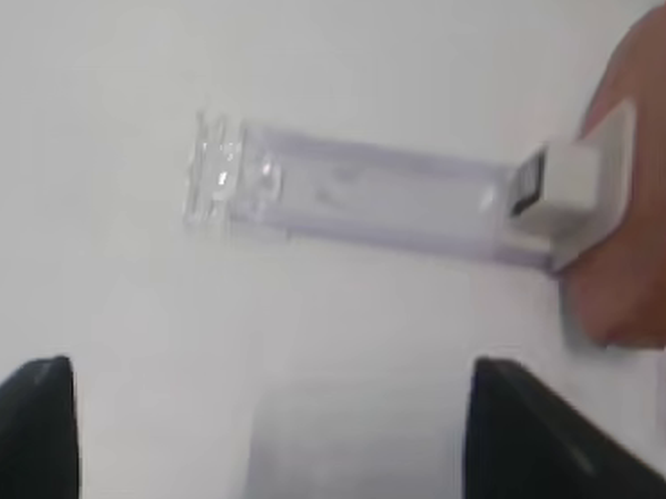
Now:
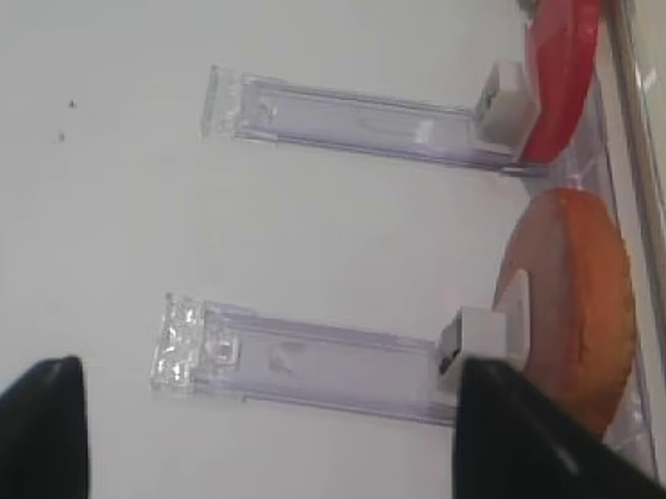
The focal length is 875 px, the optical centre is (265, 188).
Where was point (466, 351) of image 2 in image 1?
[547, 201]
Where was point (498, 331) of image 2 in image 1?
[588, 175]
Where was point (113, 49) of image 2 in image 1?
out of view
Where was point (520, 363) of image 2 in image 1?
[615, 221]
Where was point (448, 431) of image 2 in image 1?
[520, 270]
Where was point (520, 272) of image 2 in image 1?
[626, 103]
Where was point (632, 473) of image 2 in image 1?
on the gripper
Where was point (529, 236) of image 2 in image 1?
[644, 59]
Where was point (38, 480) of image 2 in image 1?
on the gripper
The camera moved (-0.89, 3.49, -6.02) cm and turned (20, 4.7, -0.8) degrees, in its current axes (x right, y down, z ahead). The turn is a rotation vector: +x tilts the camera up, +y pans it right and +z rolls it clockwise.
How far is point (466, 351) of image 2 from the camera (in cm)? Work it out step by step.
Same point in image 1: (547, 201)
Lens distortion: small
Corrected for the turn = (547, 201) rotated by (-20, -4.7, 0.8) degrees = (483, 521)
Shift in y = 521 − 351 = 170 px
Pixels from centre = 521 − 188 = 333 px
Depth = (focal length × move down − pixels from centre × move ahead) / shift = (875 × 3.49 − 333 × (-6.02)) / 170 = (3053.75 − (-2004.66)) / 170 = 5058.41 / 170 = 29.8 cm
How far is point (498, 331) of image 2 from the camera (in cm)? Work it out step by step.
Same point in image 1: (588, 175)
Lens distortion: small
Corrected for the turn = (588, 175) rotated by (-20, -4.7, 0.8) degrees = (522, 492)
Shift in y = 492 − 331 = 161 px
Pixels from centre = 492 − 188 = 304 px
Depth = (focal length × move down − pixels from centre × move ahead) / shift = (875 × 3.49 − 304 × (-6.02)) / 161 = (3053.75 − (-1830.08)) / 161 = 4883.83 / 161 = 30.3 cm
